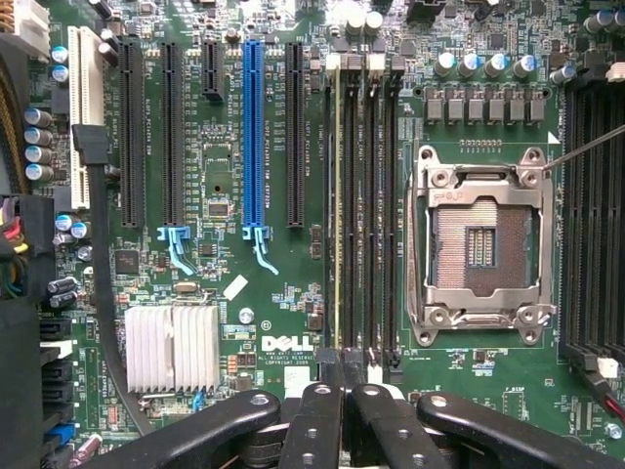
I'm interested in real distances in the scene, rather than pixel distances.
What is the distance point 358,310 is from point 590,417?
0.468ft

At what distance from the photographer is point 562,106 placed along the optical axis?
202mm

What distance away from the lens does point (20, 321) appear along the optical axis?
0.549ft

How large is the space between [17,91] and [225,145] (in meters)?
0.10

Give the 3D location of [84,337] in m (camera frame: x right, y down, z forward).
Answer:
(-0.121, 0.052, 0.203)

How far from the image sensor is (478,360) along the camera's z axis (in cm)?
20.5

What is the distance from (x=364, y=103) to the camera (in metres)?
0.20

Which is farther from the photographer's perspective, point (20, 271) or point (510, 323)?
point (510, 323)

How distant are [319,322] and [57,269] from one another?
14.1cm

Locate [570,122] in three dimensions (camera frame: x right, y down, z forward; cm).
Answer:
(13.7, -6.1, 20.0)

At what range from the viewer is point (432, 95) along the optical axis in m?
0.20

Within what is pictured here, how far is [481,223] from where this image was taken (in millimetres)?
200

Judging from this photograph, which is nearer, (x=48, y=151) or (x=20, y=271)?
(x=20, y=271)

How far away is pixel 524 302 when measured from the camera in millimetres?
201

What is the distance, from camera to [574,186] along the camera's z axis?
0.20m

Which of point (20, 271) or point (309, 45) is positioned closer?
point (20, 271)

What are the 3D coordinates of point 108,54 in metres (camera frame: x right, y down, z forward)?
(-0.100, -0.091, 0.188)

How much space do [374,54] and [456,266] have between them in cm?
11.9

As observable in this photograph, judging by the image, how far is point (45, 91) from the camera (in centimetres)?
19.7

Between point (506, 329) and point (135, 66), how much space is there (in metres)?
0.24

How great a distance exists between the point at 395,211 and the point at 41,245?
177 mm
